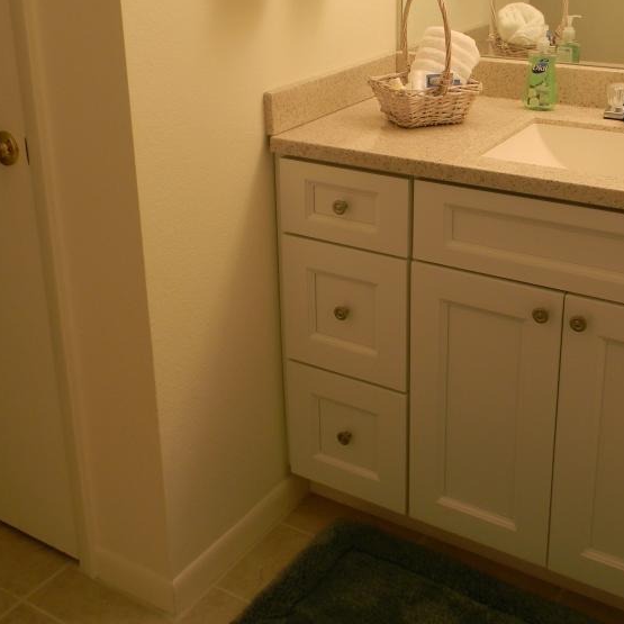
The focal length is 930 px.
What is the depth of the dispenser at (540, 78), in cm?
204.3
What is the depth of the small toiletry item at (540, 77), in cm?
204.3
